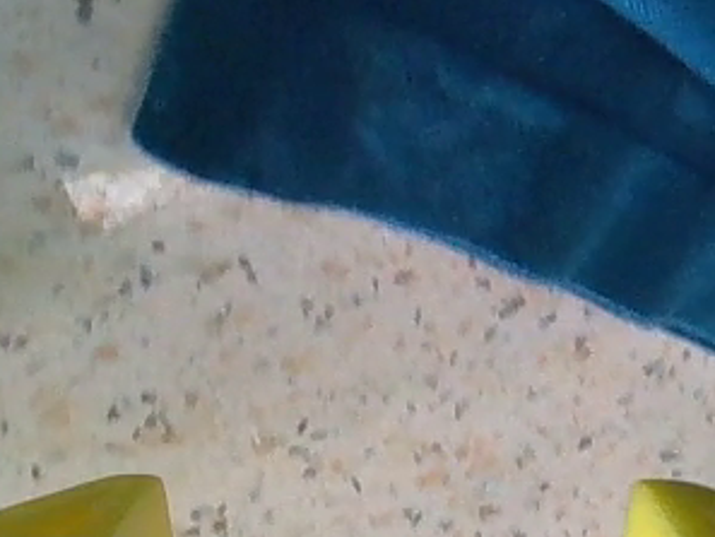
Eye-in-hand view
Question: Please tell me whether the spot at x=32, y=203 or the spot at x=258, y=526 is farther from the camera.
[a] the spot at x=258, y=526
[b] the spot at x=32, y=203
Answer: a

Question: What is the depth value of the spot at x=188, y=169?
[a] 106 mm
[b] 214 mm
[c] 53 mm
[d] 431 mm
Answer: a

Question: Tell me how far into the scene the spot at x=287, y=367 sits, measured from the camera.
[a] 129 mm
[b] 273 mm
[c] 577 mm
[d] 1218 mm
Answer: a

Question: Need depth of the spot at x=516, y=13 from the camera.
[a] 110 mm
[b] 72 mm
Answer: a

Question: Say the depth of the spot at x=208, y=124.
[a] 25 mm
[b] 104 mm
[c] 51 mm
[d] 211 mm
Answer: b

